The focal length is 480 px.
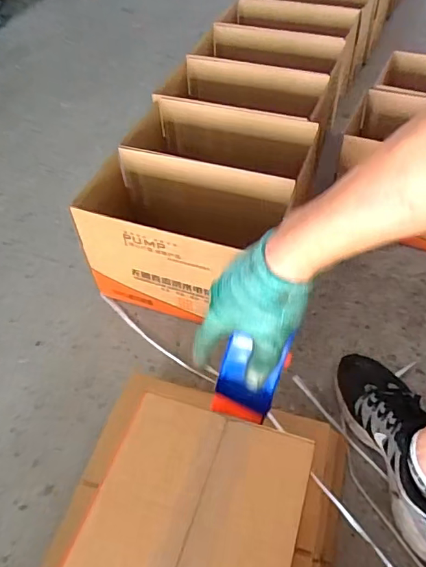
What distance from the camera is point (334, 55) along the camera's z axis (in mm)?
1135

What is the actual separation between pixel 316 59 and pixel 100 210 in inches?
28.02

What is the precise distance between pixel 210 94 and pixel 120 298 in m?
0.543

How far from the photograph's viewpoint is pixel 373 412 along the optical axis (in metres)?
0.678

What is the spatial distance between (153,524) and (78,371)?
0.460m

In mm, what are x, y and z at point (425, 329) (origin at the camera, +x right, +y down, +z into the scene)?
(372, 81, 852)

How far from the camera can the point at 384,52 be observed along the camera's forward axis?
4.885 feet

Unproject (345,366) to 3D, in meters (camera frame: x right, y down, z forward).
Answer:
(0.205, 0.128, 0.753)

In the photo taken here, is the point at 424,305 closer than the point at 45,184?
Yes

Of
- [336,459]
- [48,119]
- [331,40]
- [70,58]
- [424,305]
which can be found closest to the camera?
[336,459]

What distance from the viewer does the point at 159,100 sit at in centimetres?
95.7

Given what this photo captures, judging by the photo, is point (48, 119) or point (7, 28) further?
point (7, 28)

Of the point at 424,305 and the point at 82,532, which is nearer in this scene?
the point at 82,532

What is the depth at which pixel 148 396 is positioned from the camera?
1.568 feet

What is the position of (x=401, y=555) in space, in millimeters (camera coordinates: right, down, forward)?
(243, 351, 637)

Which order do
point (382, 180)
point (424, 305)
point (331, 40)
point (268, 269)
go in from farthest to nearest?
point (331, 40) → point (424, 305) → point (268, 269) → point (382, 180)

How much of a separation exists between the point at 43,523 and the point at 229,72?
3.019ft

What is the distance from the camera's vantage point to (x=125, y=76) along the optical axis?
4.641 ft

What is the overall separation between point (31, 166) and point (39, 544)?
87.1cm

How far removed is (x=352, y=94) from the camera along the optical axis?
125.1 cm

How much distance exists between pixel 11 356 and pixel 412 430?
65.9 cm

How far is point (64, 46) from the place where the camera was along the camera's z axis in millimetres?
1550

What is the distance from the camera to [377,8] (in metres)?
1.337
